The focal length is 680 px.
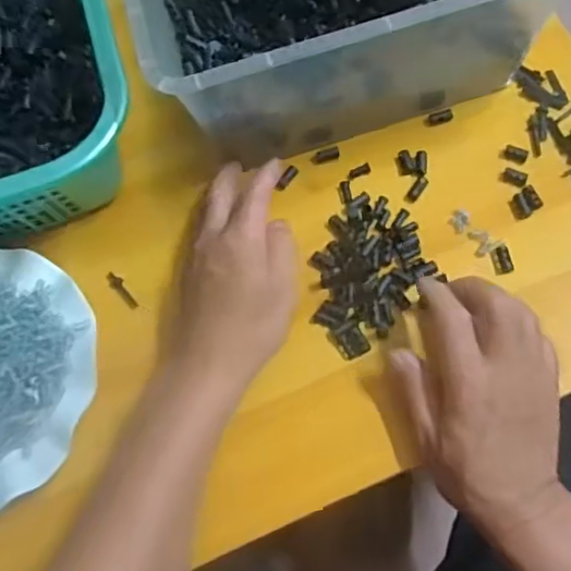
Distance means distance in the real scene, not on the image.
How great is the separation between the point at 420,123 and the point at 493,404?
236mm

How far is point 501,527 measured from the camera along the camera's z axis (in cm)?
39.0

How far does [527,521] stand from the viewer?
1.282 feet

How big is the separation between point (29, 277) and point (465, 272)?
0.308 metres

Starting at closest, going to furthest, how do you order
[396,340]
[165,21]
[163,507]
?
[163,507] → [396,340] → [165,21]

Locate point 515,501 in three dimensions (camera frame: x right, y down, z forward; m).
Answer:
(0.132, 0.121, 0.392)

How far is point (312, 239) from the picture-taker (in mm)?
503

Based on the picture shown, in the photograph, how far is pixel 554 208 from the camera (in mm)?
489

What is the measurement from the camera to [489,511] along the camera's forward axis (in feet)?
1.288

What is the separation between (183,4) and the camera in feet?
1.758

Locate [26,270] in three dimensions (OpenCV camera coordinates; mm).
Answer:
(-180, -13, 502)

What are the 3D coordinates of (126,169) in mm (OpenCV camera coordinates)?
(-126, -96, 555)

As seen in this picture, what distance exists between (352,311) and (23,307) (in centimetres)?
22.8

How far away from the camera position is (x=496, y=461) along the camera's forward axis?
0.394m

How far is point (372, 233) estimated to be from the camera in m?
0.493

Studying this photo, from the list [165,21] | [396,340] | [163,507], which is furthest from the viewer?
[165,21]

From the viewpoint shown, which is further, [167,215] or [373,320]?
[167,215]

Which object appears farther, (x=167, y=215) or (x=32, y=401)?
(x=167, y=215)

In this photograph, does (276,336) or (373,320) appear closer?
(276,336)

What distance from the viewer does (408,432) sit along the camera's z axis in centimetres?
43.3

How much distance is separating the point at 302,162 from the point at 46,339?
0.221 m

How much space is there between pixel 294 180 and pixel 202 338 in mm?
159

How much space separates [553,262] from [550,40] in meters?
0.202
